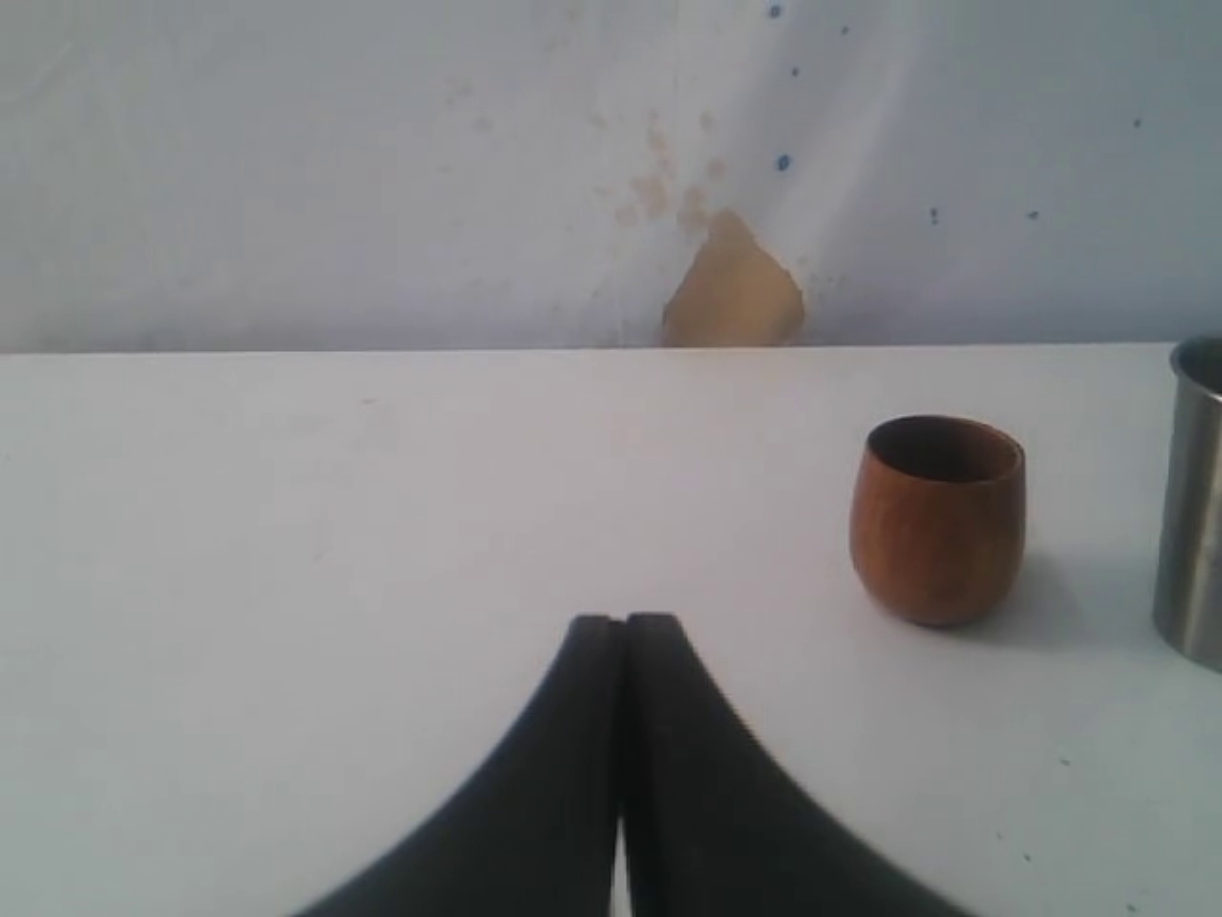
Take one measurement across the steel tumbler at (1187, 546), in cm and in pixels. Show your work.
Physical span ≈ 13.1 cm
Edge pixels: (1187, 341), (1187, 658)
Span in pixels = 658 - 341 = 317 px
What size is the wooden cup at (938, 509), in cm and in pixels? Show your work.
Physical span ≈ 9.3 cm
Edge pixels: (938, 417), (938, 627)
Span in pixels = 627 - 417 = 210 px
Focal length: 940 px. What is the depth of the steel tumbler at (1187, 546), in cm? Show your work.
Depth = focal length · physical span / span in pixels = 940 · 13.1 / 317 = 38.8 cm
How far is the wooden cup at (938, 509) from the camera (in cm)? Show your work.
Depth = focal length · physical span / span in pixels = 940 · 9.3 / 210 = 41.6 cm
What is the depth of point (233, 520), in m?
0.519
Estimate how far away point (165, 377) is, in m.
0.691
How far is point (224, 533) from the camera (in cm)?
50.9
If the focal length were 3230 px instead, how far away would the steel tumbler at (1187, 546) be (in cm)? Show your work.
Depth = focal length · physical span / span in pixels = 3230 · 13.1 / 317 = 133.5 cm
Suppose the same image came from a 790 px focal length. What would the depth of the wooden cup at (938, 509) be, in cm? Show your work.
Depth = focal length · physical span / span in pixels = 790 · 9.3 / 210 = 35.0 cm
